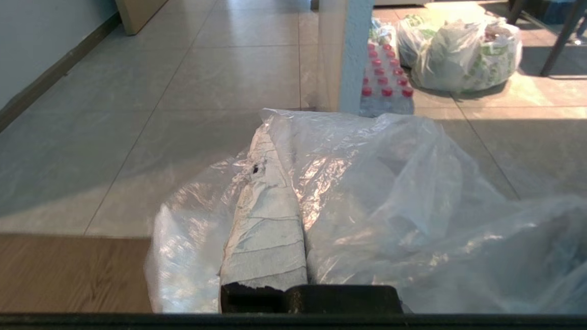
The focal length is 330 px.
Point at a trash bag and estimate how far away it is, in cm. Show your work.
Location: (470, 55)
Edges: (461, 20), (471, 91)
Span in the image = √((471 - 461)² + (91 - 20)²) = 72 px
Actual span ≈ 28.3 cm
Distance = focal length · actual span / span in the image = 330 · 28.3 / 72 = 129.7 cm
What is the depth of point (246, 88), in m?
1.46
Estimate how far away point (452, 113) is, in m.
1.25
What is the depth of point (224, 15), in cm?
221.8
